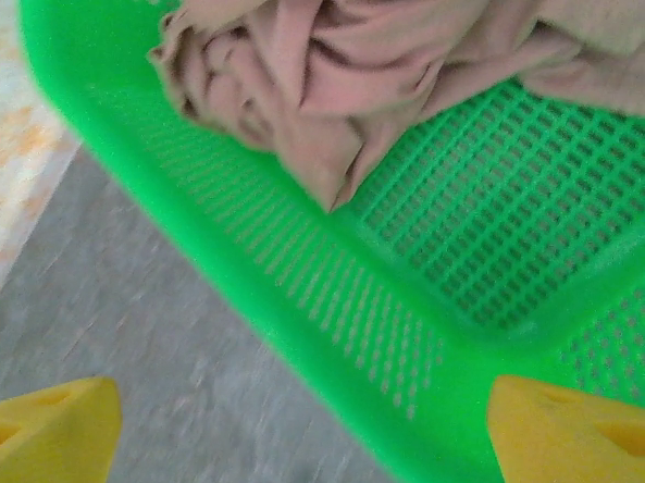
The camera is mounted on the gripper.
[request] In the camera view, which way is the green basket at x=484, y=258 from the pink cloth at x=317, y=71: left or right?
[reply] Right
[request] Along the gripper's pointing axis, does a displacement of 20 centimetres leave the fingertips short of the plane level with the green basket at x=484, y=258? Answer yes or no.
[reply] No
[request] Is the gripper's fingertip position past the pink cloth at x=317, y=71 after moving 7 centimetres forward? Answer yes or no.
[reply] No
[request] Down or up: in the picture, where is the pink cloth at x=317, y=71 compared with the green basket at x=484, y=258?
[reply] Up
